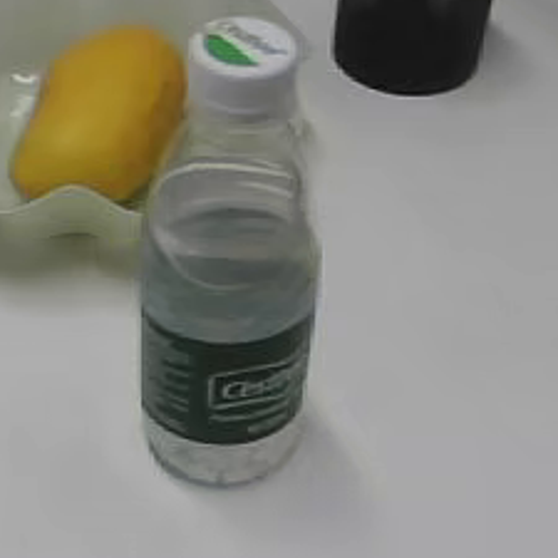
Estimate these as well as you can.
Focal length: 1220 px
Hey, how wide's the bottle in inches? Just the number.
2.2
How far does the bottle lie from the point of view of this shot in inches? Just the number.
14.8
